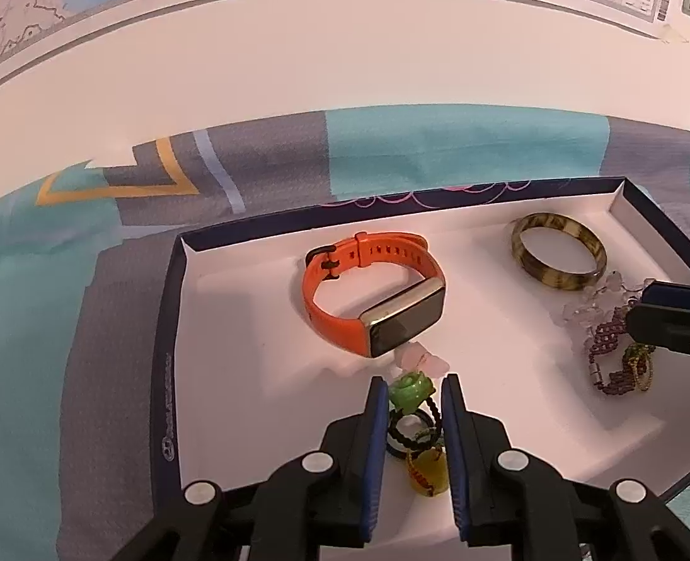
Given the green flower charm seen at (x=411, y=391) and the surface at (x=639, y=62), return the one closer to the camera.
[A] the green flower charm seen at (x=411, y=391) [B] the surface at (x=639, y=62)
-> [A]
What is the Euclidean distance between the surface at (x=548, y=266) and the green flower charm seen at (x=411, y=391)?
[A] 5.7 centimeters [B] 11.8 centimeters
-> [B]
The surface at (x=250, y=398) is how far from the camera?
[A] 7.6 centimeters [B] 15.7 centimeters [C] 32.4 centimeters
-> [B]
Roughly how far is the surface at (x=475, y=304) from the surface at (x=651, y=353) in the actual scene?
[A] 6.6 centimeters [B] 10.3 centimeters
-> [B]
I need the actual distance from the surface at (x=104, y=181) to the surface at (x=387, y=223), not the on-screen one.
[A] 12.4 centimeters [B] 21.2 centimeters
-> [B]
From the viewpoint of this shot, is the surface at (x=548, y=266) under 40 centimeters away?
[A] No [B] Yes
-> [B]
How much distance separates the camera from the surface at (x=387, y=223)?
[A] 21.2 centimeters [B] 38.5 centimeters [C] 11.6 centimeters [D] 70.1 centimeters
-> [A]
